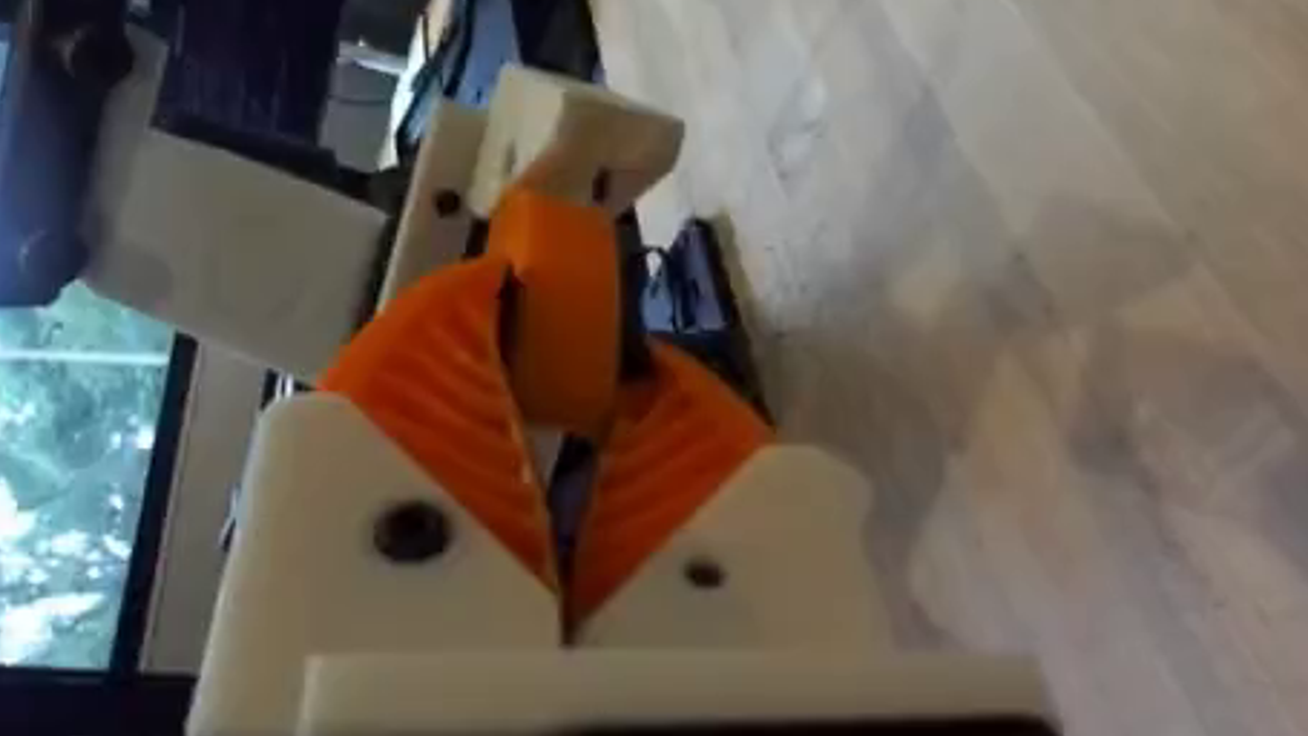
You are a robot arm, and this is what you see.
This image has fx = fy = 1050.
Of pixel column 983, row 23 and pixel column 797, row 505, pixel column 983, row 23 is lower.
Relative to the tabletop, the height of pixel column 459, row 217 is 18.0 centimeters.
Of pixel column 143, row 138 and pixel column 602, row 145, pixel column 143, row 138 is higher.
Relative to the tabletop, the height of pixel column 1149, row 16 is 0.0 centimeters.
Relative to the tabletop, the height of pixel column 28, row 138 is 29.8 centimeters.
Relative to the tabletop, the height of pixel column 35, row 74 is 29.9 centimeters.
